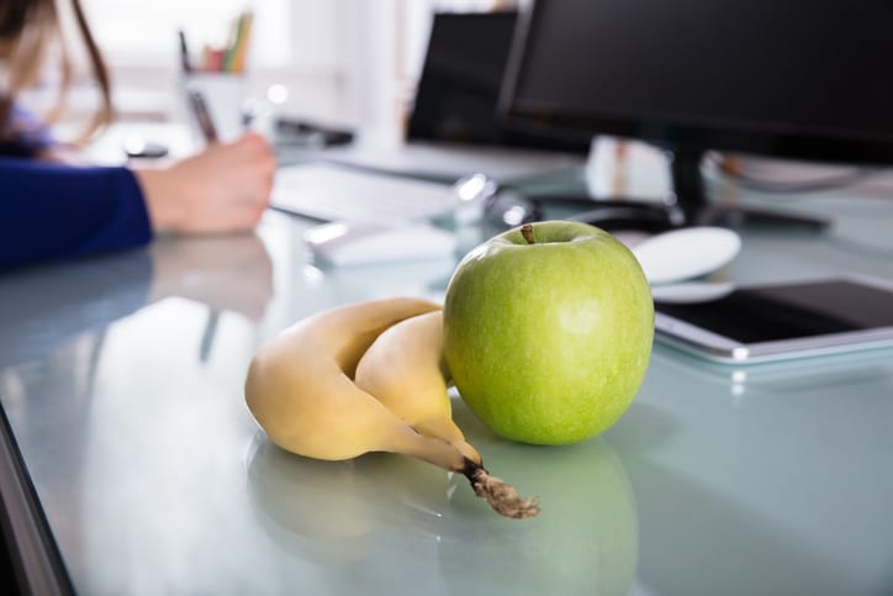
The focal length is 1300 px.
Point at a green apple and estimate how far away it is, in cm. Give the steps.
Location: (548, 332)
Edges: (533, 441), (565, 221)
Size in the image = √((565 - 533)² + (441 - 221)²) = 222 px
Physical size ≈ 8.3 cm
Distance = focal length × physical size / size in the image = 1300 × 8.3 / 222 = 48.6 cm
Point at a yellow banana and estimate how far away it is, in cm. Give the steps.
Location: (339, 406)
Edges: (265, 344), (534, 512)
Size in the image = √((534 - 265)² + (512 - 344)²) = 317 px
Physical size ≈ 11.8 cm
Distance = focal length × physical size / size in the image = 1300 × 11.8 / 317 = 48.4 cm
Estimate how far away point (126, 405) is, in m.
0.528
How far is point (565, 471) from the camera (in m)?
0.484
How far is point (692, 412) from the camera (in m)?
0.526
